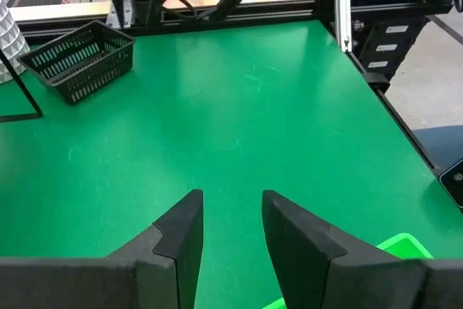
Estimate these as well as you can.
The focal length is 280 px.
1. Where does the green basket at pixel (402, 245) sit, left or right, with respect to the gripper?
right
2. How much further along its pointing direction must the tool tip go to reach the level of the green basket?
3.9 inches
3. Report the green basket's offset above or below the gripper's aim line in the end effector's frame.
3.8 inches down
